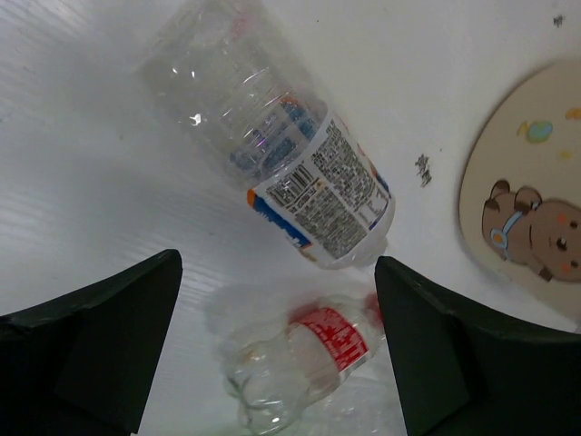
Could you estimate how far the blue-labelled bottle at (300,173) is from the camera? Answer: About 6.5in.
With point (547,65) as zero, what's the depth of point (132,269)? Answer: About -7.4in.
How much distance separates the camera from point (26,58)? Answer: About 6.1in.
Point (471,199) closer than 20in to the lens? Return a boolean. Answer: True
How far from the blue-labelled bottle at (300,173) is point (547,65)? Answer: About 11.3in.
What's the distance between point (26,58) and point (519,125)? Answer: About 12.4in.
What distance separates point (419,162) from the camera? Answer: About 11.2in.
